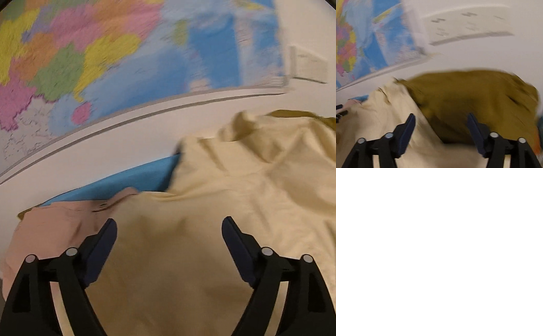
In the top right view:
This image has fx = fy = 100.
Operator: Tell me which of point (422,34) and point (414,69) is more distant from the lens.
A) point (422,34)
B) point (414,69)
Robot: B
Operator: I want to know how far point (443,59) is from point (360,61).
A) 74 centimeters
B) 35 centimeters
C) 109 centimeters
D) 51 centimeters
Robot: B
Operator: Depth-wise, point (375,88) or point (360,61): which comes first?
A) point (360,61)
B) point (375,88)
Robot: A
Operator: Is point (396,12) or point (394,47) the nearer one?
A) point (394,47)
B) point (396,12)
Robot: B
Operator: Estimate the distance that separates point (394,47) and point (414,69).
A) 4 centimeters
B) 9 centimeters
Robot: B
Operator: Work out how far point (443,59) is from the camera's viewpoint.
A) 56 centimeters
B) 27 centimeters
C) 39 centimeters
Robot: B
